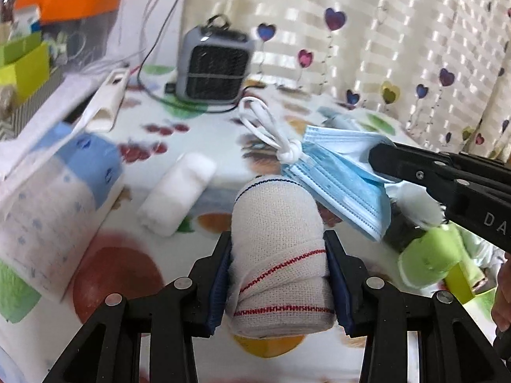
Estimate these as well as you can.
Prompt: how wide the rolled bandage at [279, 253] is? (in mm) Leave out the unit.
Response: 40

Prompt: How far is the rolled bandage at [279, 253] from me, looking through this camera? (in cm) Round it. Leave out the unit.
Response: 9

